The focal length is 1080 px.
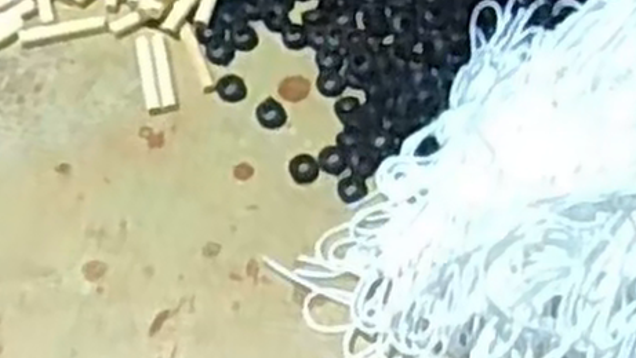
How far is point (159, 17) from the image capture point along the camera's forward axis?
38.9cm

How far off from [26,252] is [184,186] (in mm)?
54

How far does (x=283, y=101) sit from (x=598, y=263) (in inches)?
5.08

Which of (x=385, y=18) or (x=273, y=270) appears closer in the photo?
(x=273, y=270)

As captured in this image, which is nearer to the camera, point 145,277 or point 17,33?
point 145,277

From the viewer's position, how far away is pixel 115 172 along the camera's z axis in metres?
0.369

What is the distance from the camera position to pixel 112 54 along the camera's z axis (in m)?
0.391

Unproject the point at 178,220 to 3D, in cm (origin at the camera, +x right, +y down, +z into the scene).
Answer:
(-4.5, 1.4, 36.1)

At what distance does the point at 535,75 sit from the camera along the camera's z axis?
13.34 inches

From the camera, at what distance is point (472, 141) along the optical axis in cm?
34.4

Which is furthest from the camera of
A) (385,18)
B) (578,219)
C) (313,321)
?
(385,18)

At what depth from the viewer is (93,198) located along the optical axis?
1.197ft

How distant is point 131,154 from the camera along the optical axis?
1.222 feet

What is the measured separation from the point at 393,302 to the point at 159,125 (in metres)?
0.104

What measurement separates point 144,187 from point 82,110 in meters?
0.038

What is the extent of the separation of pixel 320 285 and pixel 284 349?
2.3cm

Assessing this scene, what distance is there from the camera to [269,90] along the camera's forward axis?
38.2cm

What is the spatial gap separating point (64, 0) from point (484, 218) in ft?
0.580

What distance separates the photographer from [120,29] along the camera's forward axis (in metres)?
0.393

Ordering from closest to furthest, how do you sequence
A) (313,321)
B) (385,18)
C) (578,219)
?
(578,219), (313,321), (385,18)

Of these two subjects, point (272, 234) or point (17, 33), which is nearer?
point (272, 234)

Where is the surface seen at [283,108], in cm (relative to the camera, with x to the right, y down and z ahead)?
(-1.2, -2.5, 37.7)

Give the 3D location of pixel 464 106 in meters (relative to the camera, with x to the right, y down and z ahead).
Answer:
(0.048, -0.024, 0.354)
